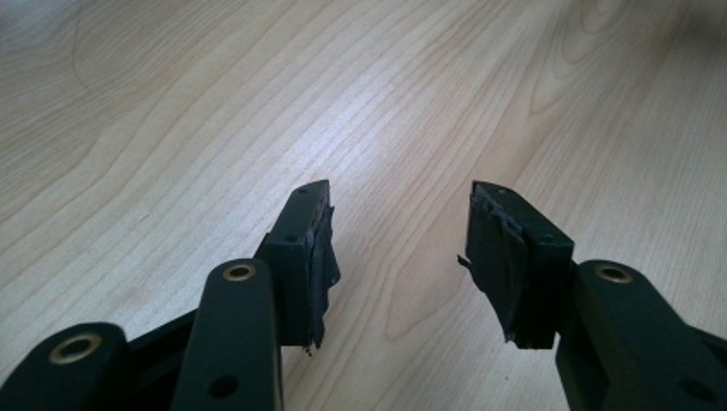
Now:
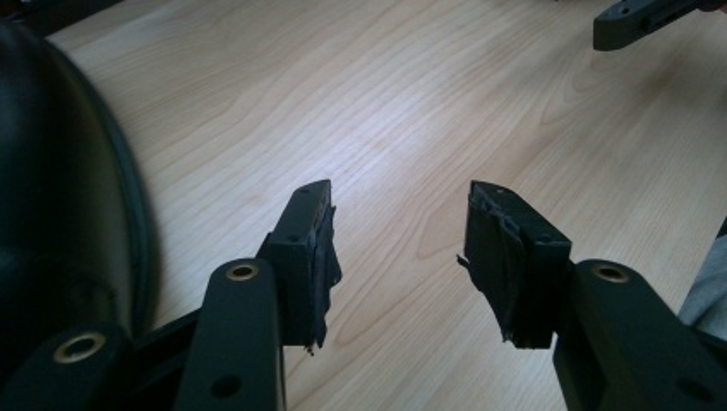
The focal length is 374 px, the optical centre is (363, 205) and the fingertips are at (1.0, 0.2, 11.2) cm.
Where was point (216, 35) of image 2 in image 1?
[57, 50]
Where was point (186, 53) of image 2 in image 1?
[8, 84]
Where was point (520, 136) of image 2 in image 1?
[506, 134]
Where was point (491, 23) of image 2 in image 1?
out of view
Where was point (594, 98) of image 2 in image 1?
[591, 70]
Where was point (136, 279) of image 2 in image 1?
out of view
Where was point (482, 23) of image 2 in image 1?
out of view
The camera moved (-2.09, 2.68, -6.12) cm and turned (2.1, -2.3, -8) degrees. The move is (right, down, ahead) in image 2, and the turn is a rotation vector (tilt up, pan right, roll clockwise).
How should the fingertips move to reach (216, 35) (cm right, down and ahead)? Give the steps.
Same point in image 1: (57, 50)
Lens distortion: small
Without the rotation = (57, 50) rotated by (-2.1, 2.3, 8) degrees = (108, 32)
Shift in x = 108 − 216 = -108 px
Pixels from centre = 108 − 363 = -255 px
Depth = (focal length × move right − pixels from centre × move ahead) ÷ shift = (374 × (-2.09) − (-255) × (-6.12)) ÷ (-108) = (-781.66 − 1560.6) ÷ (-108) = -2342.26 ÷ (-108) = 21.7 cm
Right of the camera ≈ -8.6 cm
Down from the camera ≈ -10.0 cm
Offset = (right, down, depth) − fingertips = (-8.6, -10.0, 21.7) − (1.0, 0.2, 11.2) = (-9.6, -10.2, 10.5) cm
If I closed now, would that point be between the fingertips? no
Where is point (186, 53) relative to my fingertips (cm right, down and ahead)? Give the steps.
Same point in image 1: (8, 84)
Lens distortion: small
Without the rotation = (8, 84) rotated by (-2.1, 2.3, 8) degrees = (58, 58)
Shift in x = 58 − 186 = -128 px
Pixels from centre = 58 − 363 = -305 px
Depth = (focal length × move right − pixels from centre × move ahead) ÷ shift = (374 × (-2.09) − (-305) × (-6.12)) ÷ (-128) = (-781.66 − 1866.6) ÷ (-128) = -2648.26 ÷ (-128) = 20.7 cm
Right of the camera = (x − centre x) × depth ÷ focal length = (186 − 363) × 20.7 ÷ 374 = -9.8 cm
Down from the camera = (y − centre y) × depth ÷ focal length = (53 − 205) × 20.7 ÷ 374 = -8.4 cm
Offset = (right, down, depth) − fingertips = (-9.8, -8.4, 20.7) − (1.0, 0.2, 11.2) = (-10.8, -8.6, 9.5) cm
If I closed now, would that point be between the fingertips? no
